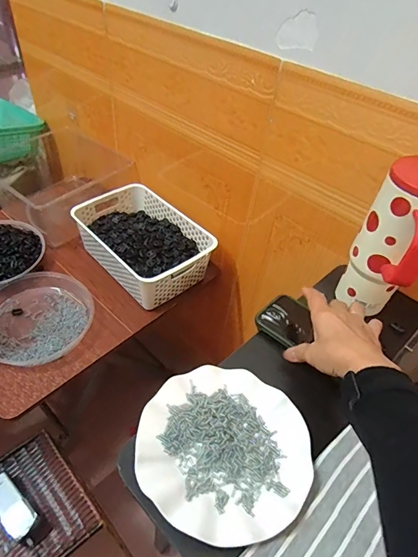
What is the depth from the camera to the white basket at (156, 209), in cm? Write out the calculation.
Edge pixels: (101, 194), (192, 286)
Physical size across the view ≈ 30.1 cm
Size in the image = √((192 − 101)² + (286 − 194)²) = 129 px
Focal length ≈ 380 px
Depth = focal length × physical size / size in the image = 380 × 30.1 / 129 = 88.7 cm
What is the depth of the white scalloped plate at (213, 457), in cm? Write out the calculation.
Edge pixels: (214, 365), (214, 547)
Physical size across the view ≈ 19.8 cm
Size in the image = 547 − 365 = 182 px
Depth = focal length × physical size / size in the image = 380 × 19.8 / 182 = 41.3 cm
